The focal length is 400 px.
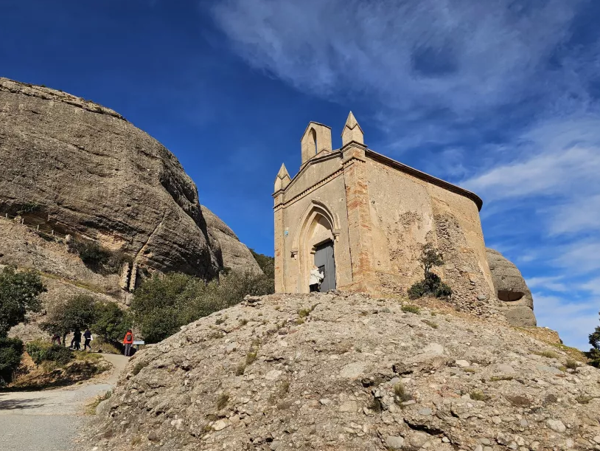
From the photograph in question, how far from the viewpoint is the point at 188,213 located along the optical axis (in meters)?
46.8

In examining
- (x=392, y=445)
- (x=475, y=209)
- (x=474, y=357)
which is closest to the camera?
(x=392, y=445)

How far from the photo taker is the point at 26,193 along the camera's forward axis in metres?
33.4

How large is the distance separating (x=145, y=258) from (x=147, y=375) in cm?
2986

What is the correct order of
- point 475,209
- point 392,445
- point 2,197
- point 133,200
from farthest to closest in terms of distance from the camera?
point 133,200, point 2,197, point 475,209, point 392,445

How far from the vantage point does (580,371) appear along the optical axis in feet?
26.7

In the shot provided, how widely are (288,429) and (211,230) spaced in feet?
178

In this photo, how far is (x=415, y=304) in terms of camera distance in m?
13.8

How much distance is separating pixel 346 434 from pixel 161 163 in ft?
135

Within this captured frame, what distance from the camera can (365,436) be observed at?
22.0ft

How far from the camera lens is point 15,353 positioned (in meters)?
15.3

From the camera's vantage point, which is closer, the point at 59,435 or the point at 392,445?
the point at 392,445

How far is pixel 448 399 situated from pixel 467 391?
0.42m

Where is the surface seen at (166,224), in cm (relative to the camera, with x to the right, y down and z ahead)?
(-1346, -8, 4035)

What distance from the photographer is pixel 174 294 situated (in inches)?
1273

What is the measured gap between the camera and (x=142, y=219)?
38.6 m

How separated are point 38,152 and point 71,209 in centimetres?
572

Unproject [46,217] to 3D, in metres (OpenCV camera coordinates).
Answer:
(-21.73, -0.70, 34.13)

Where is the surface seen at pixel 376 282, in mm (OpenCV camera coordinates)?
(2818, 2090, 14722)

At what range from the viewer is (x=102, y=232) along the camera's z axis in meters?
36.7

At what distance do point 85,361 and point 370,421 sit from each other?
1746cm

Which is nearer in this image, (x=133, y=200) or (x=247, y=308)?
(x=247, y=308)

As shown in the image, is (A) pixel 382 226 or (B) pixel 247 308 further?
(A) pixel 382 226
